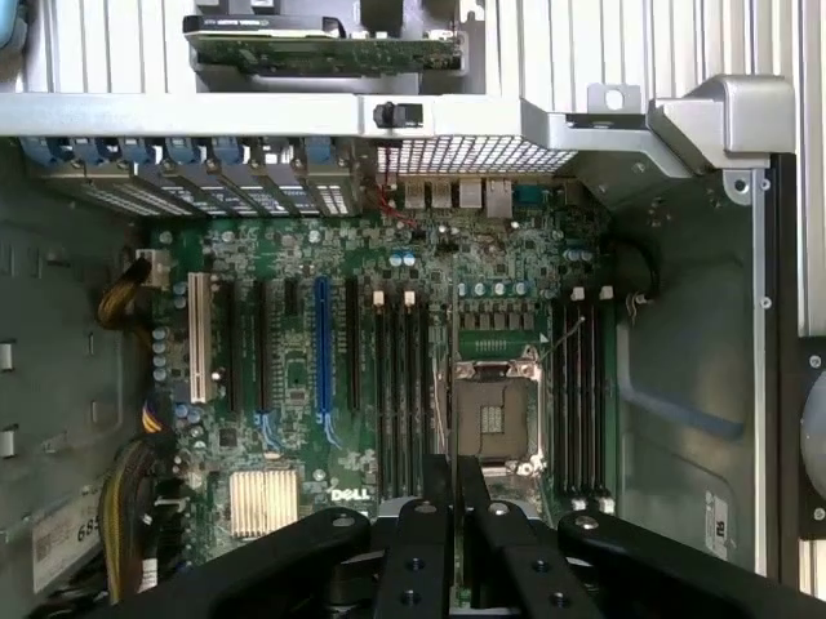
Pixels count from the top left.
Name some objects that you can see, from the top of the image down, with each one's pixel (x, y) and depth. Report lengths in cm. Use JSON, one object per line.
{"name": "green circuit board", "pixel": [254, 54], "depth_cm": 30.7}
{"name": "black cable bundle", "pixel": [114, 303], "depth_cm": 27.5}
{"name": "green circuit board", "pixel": [334, 338], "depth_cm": 35.1}
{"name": "black metal part", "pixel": [785, 399], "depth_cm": 21.2}
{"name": "black cable bundle", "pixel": [127, 495], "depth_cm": 26.4}
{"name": "silver heatsink", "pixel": [262, 503], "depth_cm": 34.7}
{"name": "black metal part", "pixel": [280, 573], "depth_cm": 8.5}
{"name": "black metal part", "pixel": [652, 574], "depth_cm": 8.6}
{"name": "black metal part", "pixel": [414, 580], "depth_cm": 7.9}

